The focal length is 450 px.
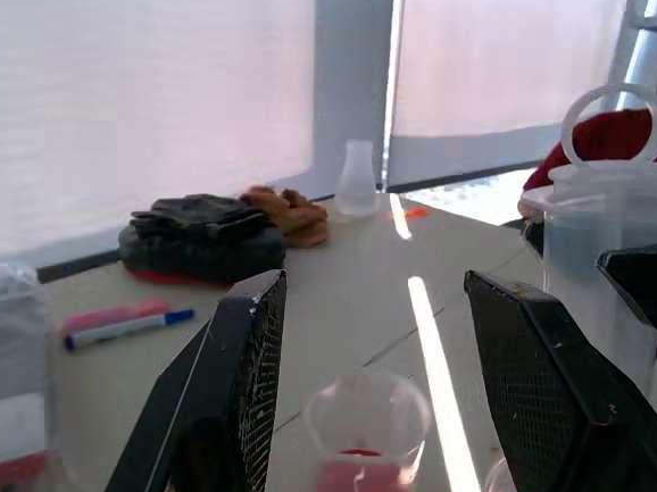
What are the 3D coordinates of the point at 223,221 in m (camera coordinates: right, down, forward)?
(-0.137, -0.033, 0.588)

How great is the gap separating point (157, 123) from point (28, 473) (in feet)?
2.222

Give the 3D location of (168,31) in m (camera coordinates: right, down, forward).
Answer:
(-0.283, -0.382, 0.797)

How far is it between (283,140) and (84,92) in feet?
1.380

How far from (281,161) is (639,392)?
103.1 cm

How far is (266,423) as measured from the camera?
76 millimetres

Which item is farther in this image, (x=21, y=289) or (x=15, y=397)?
(x=21, y=289)

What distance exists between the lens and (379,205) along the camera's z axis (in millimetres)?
920

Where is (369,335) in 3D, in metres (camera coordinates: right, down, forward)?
(0.046, 0.098, 0.491)

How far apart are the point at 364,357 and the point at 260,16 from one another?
2.441ft

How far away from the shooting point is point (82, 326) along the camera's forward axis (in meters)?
0.475

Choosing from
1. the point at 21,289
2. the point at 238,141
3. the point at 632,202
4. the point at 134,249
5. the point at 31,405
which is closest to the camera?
the point at 632,202

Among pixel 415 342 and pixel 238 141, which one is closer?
pixel 415 342

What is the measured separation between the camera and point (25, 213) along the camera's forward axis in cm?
73.4

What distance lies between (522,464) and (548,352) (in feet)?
0.078

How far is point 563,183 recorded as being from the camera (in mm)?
155

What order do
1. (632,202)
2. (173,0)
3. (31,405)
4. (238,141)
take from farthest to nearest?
(238,141)
(173,0)
(31,405)
(632,202)

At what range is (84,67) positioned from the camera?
730 millimetres

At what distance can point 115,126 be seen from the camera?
31.10 inches

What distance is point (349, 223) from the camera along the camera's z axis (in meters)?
0.819

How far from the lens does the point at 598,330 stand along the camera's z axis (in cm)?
15.5

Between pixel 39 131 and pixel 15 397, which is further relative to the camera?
pixel 39 131

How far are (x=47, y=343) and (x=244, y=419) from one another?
40.3 centimetres
